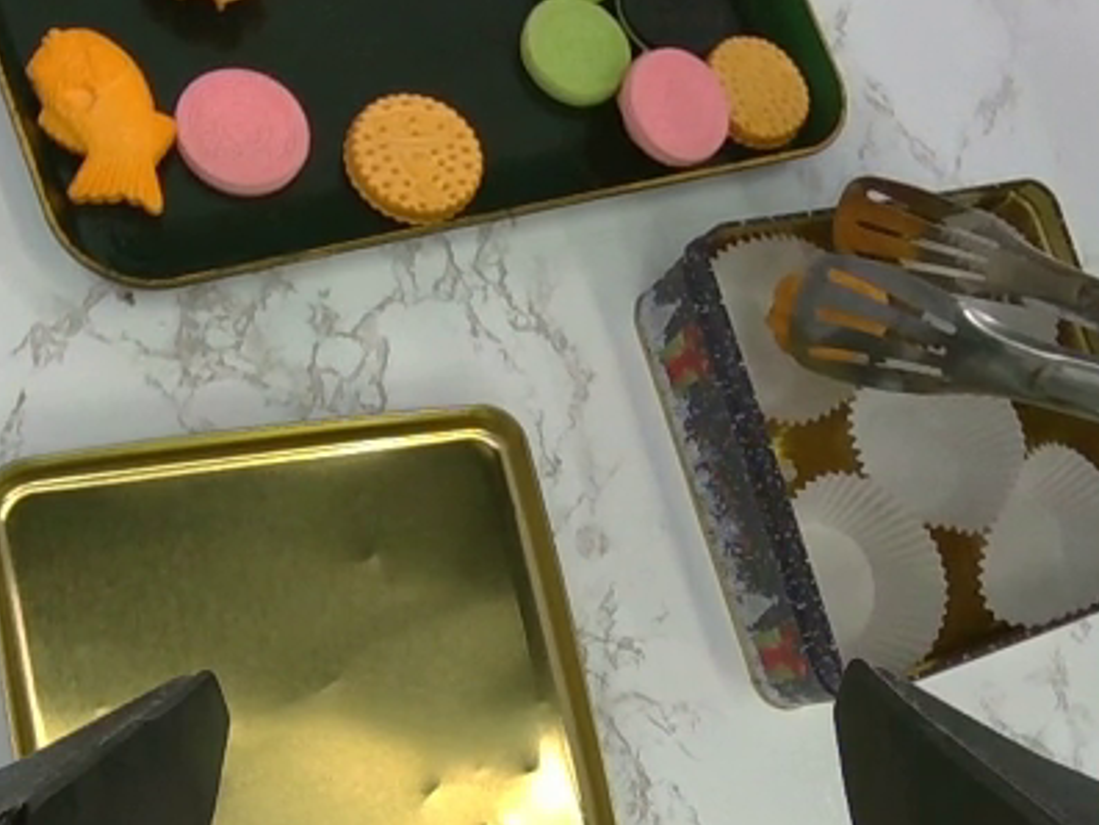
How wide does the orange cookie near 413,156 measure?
1.9 inches
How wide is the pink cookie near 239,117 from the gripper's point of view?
1.7 inches
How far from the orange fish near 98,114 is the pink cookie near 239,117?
1.8 inches
